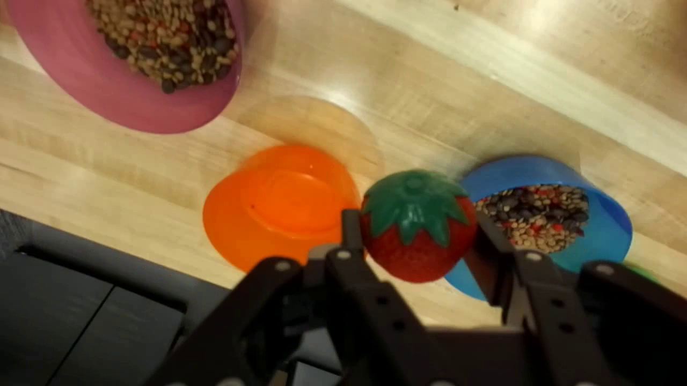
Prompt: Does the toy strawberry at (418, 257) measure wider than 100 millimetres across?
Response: no

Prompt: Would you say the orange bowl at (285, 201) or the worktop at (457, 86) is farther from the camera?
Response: the orange bowl

